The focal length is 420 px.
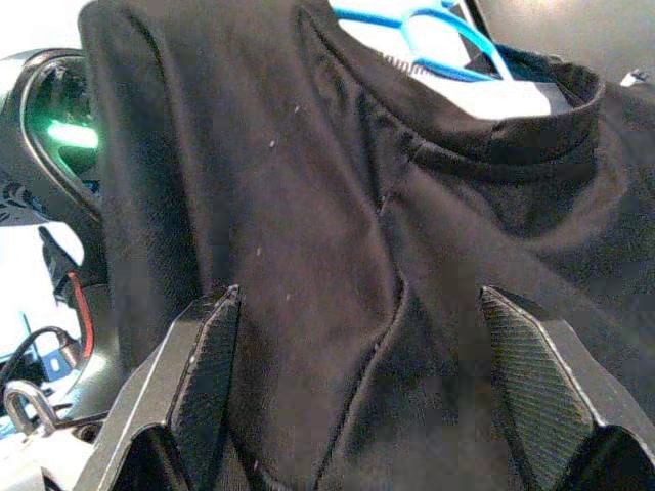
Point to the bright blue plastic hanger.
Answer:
(481, 43)

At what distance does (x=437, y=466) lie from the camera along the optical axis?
0.298ft

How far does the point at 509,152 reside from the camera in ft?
0.448

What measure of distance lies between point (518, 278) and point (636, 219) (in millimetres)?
66

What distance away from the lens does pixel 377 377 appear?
9.5 cm

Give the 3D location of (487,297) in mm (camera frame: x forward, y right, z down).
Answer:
(95, 37, 13)

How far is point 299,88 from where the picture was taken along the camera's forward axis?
5.41 inches

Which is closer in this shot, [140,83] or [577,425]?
[577,425]

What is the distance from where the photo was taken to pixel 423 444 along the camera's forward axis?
0.093 m

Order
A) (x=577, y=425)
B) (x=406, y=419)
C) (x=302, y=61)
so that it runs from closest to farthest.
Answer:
(x=577, y=425) → (x=406, y=419) → (x=302, y=61)

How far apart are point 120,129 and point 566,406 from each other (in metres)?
0.117

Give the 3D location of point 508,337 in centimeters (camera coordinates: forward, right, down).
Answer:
(9.0, 4.0, 2.1)

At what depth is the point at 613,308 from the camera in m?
0.131

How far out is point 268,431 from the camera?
0.302 feet

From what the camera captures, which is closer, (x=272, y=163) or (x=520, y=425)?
(x=520, y=425)

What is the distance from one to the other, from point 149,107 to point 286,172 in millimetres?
41

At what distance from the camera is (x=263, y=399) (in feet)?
0.311

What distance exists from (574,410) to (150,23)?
154mm
